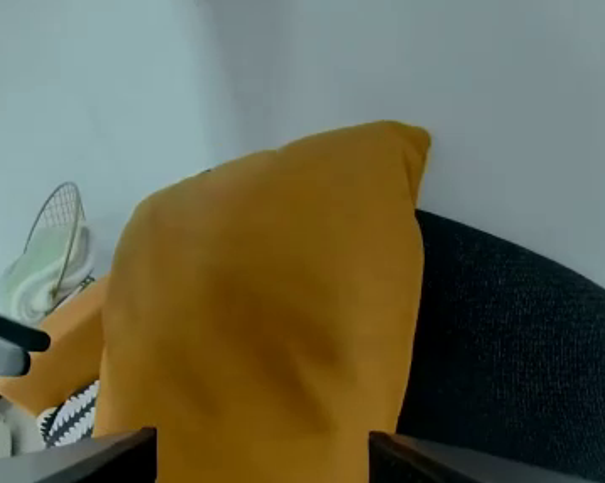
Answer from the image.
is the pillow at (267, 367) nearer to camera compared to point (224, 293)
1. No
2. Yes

2.

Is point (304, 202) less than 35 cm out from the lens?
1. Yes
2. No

1.

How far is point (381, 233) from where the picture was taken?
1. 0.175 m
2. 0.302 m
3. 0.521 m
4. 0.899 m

1.

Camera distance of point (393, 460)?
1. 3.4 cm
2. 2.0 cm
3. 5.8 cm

3.

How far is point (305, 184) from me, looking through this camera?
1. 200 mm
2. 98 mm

1.

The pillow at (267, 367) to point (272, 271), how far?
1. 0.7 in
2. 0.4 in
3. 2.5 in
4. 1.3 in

3.

